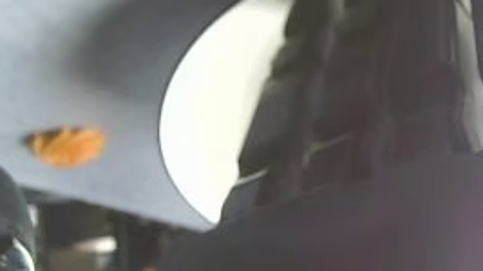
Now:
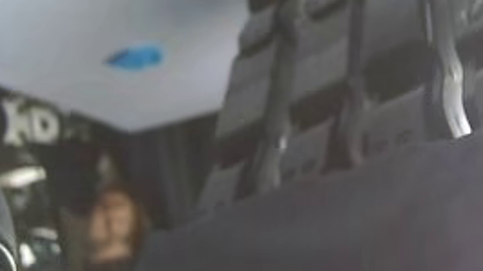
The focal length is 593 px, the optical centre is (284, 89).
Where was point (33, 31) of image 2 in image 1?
[153, 175]
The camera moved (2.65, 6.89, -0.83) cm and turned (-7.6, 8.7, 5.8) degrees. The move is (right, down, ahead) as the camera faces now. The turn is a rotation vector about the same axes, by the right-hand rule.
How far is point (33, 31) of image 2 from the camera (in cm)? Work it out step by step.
Match in image 1: (153, 175)
Lens distortion: small
Without the rotation = (153, 175) rotated by (7.6, -8.7, -5.8) degrees = (63, 116)
Disparity in y = 116 - 31 = 85 px
Pixels from centre = 116 - 89 = 27 px
Depth = (focal length · move down - pixels from centre · move ahead) / disparity = (593 · 6.89 - 27 · (-0.83)) / 85 = (4085.77 - (-22.41)) / 85 = 4108.18 / 85 = 48.3 cm
